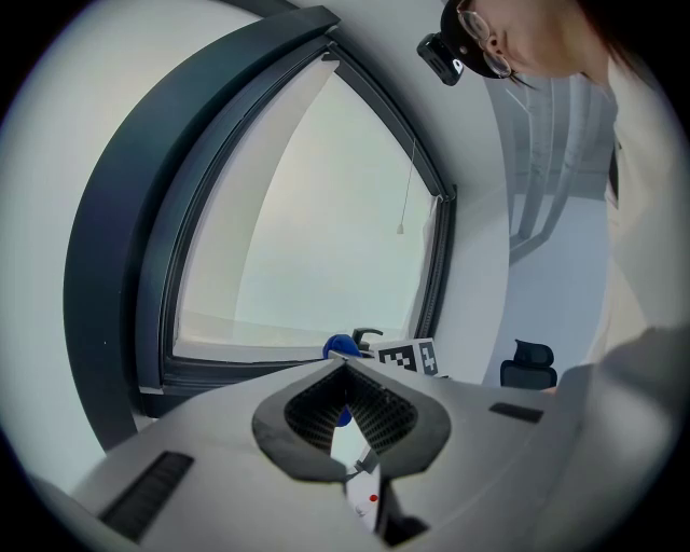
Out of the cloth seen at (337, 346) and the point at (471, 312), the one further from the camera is the point at (471, 312).
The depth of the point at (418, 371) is 192 millimetres.
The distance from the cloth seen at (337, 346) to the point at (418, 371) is 164 millimetres.
